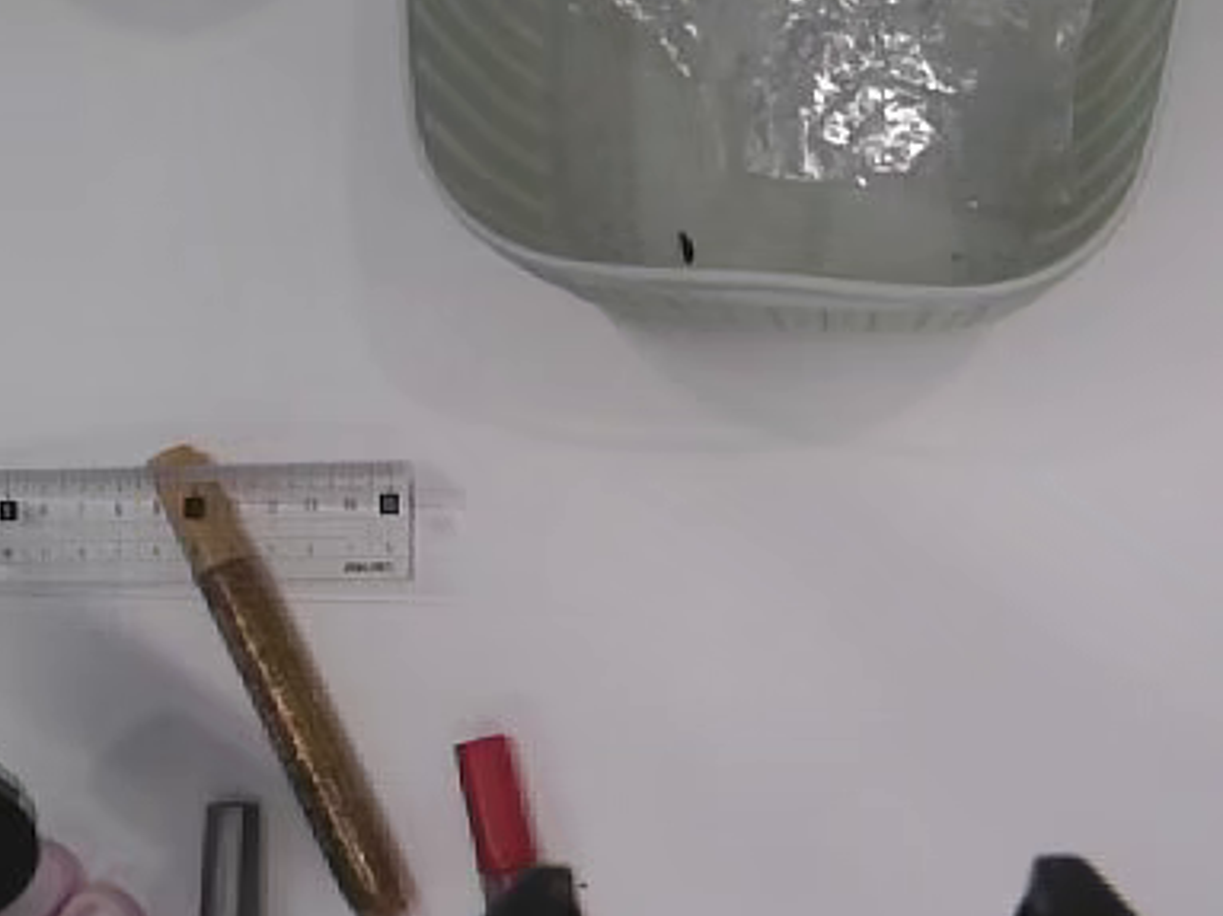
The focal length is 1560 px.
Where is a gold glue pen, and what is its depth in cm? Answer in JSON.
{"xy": [292, 690], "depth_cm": 38.4}
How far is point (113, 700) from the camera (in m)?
0.40
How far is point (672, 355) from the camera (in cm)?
39.8
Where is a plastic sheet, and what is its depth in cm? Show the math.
Pixel: (815, 17)
Opposite edges: (649, 36), (1080, 36)
Size in the image = 1080 - 649 = 431 px
True size ≈ 10.8 cm
Depth = focal length · true size / size in the image = 1560 · 10.8 / 431 = 39.1 cm
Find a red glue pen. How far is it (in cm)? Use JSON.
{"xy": [496, 805], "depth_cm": 38.2}
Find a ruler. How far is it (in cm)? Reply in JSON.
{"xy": [97, 521], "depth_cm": 39.9}
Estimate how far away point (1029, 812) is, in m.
0.39
